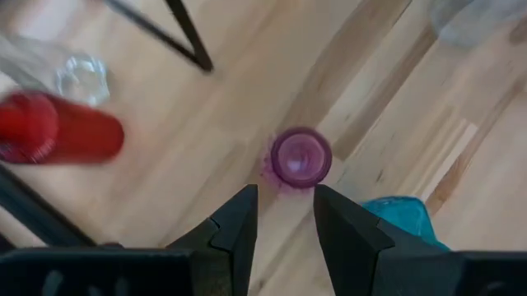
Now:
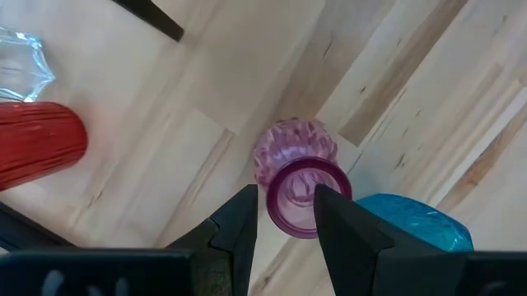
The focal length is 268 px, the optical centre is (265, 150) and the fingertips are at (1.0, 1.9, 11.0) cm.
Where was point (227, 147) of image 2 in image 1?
[237, 156]
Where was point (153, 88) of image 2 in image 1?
[183, 107]
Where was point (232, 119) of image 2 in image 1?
[243, 134]
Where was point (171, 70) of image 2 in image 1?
[199, 94]
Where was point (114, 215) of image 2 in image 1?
[132, 210]
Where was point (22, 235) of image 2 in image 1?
[50, 221]
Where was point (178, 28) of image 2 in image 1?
[210, 64]
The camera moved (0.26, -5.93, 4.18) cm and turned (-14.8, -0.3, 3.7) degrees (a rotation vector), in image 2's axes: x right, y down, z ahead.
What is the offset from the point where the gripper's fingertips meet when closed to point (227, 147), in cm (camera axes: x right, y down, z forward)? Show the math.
Same point in image 1: (237, 156)
Lens distortion: small
Corrected for the turn = (237, 156) rotated by (14.8, 0.3, -3.7) degrees = (236, 87)
Shift in y = 87 - 147 = -60 px
Pixels from centre = 87 - 150 = -63 px
Depth = (focal length * move down - pixels from centre * move ahead) / shift = (268 * (-5.93) - (-63) * 4.18) / (-60) = (-1589.24 - (-263.34)) / (-60) = -1325.9 / (-60) = 22.1 cm
Right of the camera = (x - centre x) * depth / focal length = (227 - 265) * 22.1 / 268 = -3.1 cm
Down from the camera = (y - centre y) * depth / focal length = (147 - 150) * 22.1 / 268 = -0.2 cm
Offset = (right, down, depth) - fingertips = (-3.1, -0.2, 22.1) - (1.0, 1.9, 11.0) = (-4.1, -2.1, 11.1) cm
Between the fingers? no
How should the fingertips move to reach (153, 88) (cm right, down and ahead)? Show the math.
Same point in image 1: (183, 107)
Lens distortion: small
Corrected for the turn = (183, 107) rotated by (14.8, 0.3, -3.7) degrees = (173, 37)
Shift in y = 37 - 88 = -51 px
Pixels from centre = 37 - 150 = -113 px
Depth = (focal length * move down - pixels from centre * move ahead) / shift = (268 * (-5.93) - (-113) * 4.18) / (-51) = (-1589.24 - (-472.34)) / (-51) = -1116.9 / (-51) = 21.9 cm
Right of the camera = (x - centre x) * depth / focal length = (153 - 265) * 21.9 / 268 = -9.2 cm
Down from the camera = (y - centre y) * depth / focal length = (88 - 150) * 21.9 / 268 = -5.1 cm
Offset = (right, down, depth) - fingertips = (-9.2, -5.1, 21.9) - (1.0, 1.9, 11.0) = (-10.2, -7.0, 10.9) cm
Between the fingers? no
